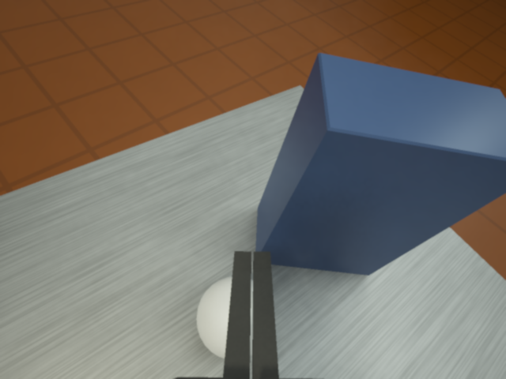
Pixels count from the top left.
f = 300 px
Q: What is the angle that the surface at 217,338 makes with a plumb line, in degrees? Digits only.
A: 38
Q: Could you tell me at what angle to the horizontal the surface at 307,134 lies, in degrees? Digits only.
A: 90
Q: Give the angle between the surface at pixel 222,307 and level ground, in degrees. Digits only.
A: 25
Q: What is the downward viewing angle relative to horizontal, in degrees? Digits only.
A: 56
